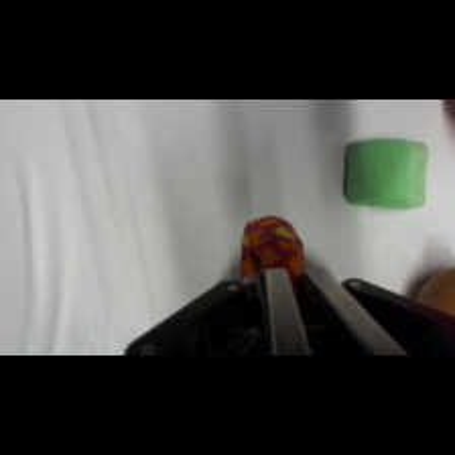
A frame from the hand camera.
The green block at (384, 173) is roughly 99 mm across.
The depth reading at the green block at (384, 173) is 292 mm.
